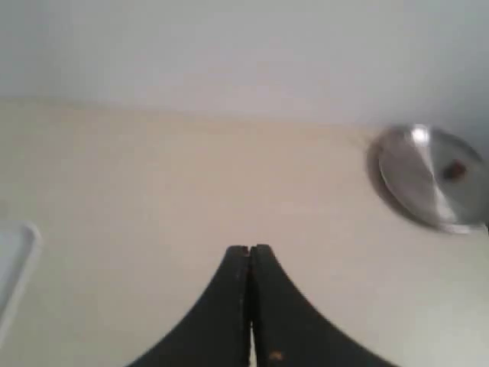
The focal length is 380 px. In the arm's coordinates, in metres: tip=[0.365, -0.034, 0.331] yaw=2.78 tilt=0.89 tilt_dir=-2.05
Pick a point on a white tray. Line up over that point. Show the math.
White tray: pixel (19, 237)
Where the gripper would land: (188, 353)
Error right in the picture ≈ -0.206 m
Error up in the picture ≈ 0.117 m
Picture right, in the arm's axes = (cos(yaw), sin(yaw)) = (cos(2.78), sin(2.78)) = (-0.935, 0.354)
Picture up, in the arm's axes = (-sin(yaw), cos(yaw)) = (-0.354, -0.935)
Move = error right * picture right + error up * picture up = -0.206 * (-0.935, 0.354) + 0.117 * (-0.354, -0.935) = (0.151, -0.182) m
Goal = tip + move = (0.365, -0.034) + (0.151, -0.182) = (0.516, -0.216) m
Distance to move = sqrt(0.151^2 + (-0.182)^2) = 0.236 m
Lined up already (within 0.02 m)? 0.236 >= 0.02, so no
